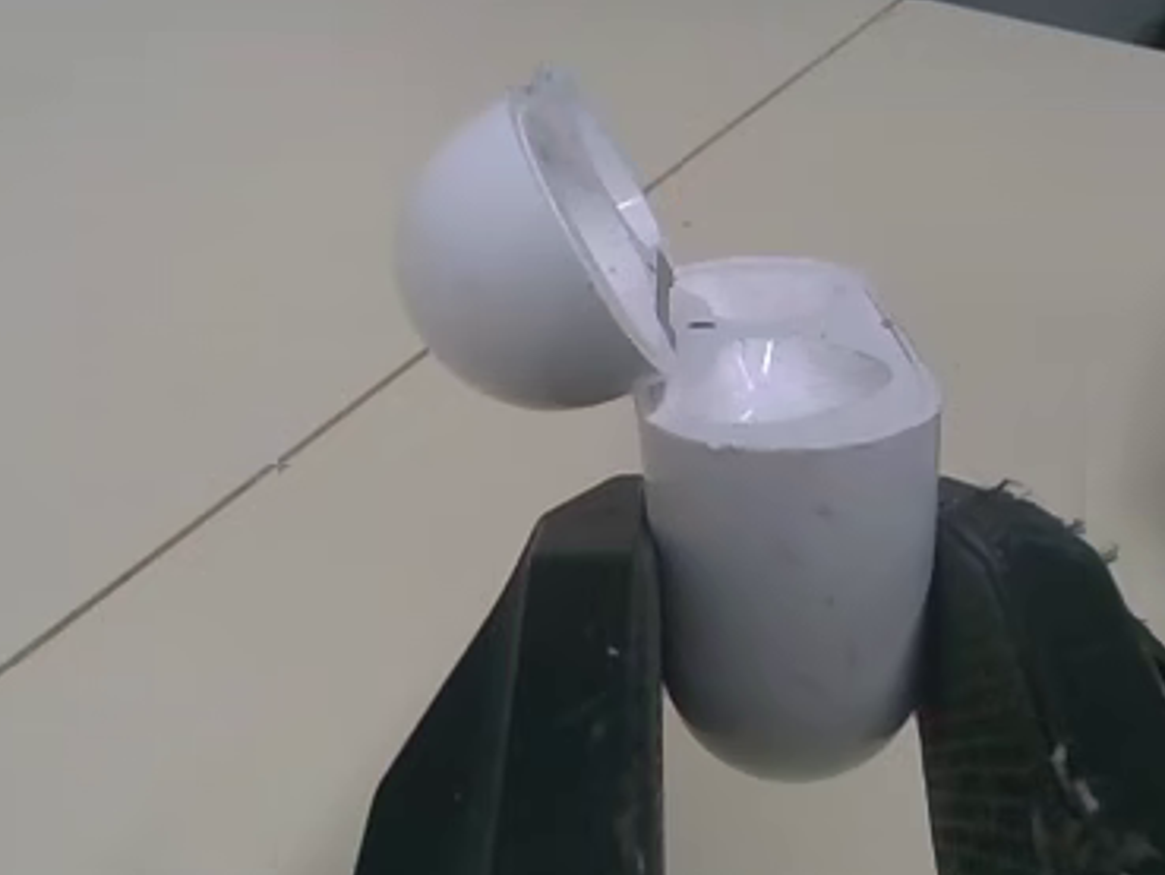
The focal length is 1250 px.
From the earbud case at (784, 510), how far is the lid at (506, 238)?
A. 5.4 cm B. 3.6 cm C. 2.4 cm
C. 2.4 cm
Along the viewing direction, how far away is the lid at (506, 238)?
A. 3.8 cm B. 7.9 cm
B. 7.9 cm
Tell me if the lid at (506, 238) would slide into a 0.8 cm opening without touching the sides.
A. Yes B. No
B. No
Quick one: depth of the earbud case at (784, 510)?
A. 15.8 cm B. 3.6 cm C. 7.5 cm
C. 7.5 cm
